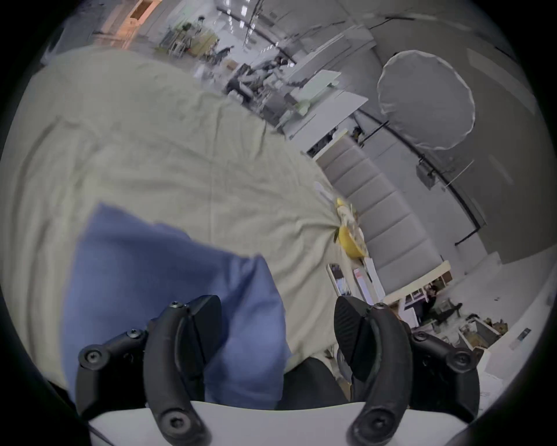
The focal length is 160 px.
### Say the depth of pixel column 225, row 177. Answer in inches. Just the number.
12.1

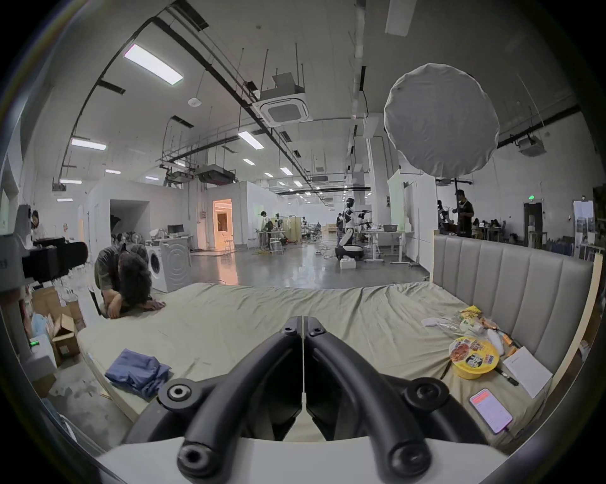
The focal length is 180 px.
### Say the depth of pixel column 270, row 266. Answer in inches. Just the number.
168.9

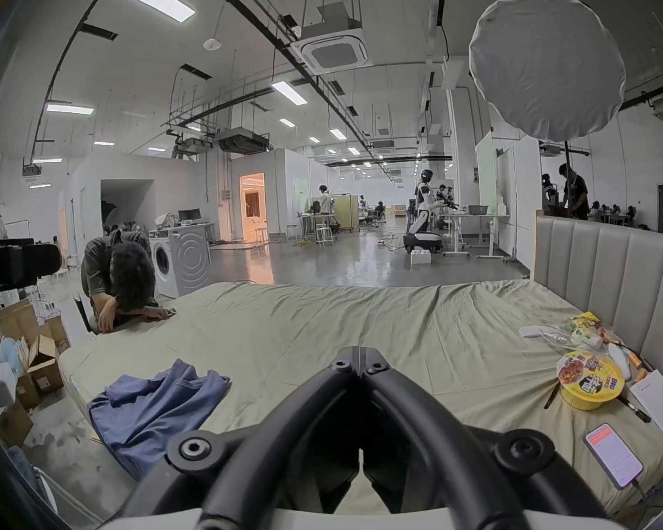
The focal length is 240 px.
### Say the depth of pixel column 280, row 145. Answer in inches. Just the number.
299.2

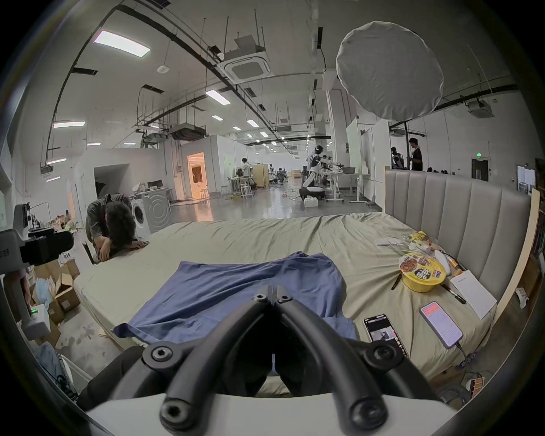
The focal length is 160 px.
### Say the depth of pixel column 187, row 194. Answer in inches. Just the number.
284.3

